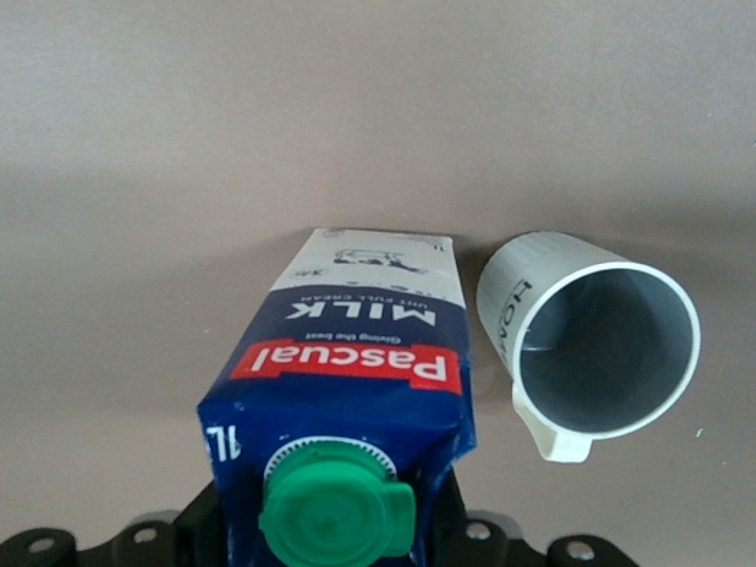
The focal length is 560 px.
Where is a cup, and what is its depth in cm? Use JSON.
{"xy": [593, 331], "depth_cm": 31.7}
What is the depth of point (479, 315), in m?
0.333
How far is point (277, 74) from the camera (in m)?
0.297
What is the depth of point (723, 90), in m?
0.303
